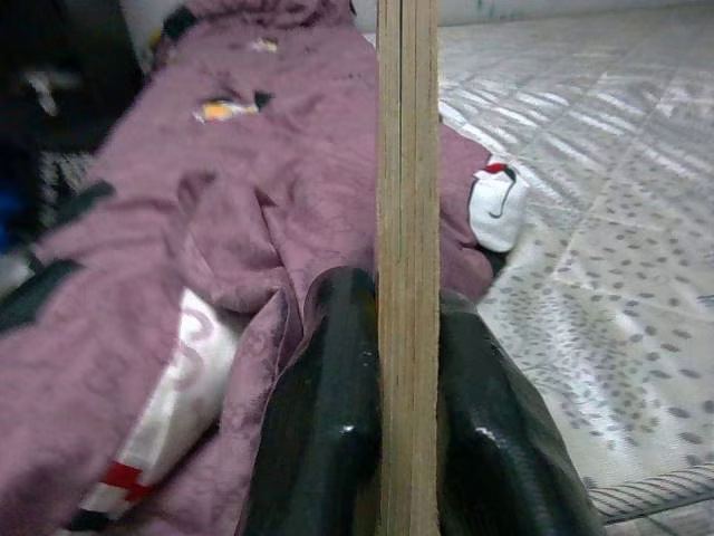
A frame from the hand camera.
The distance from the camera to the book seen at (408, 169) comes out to 0.066 meters.
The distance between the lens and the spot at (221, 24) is 1.151 meters.
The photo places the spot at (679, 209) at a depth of 0.371 meters.
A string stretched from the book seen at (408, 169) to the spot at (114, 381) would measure 0.157 meters.
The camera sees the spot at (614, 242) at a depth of 0.332 meters.
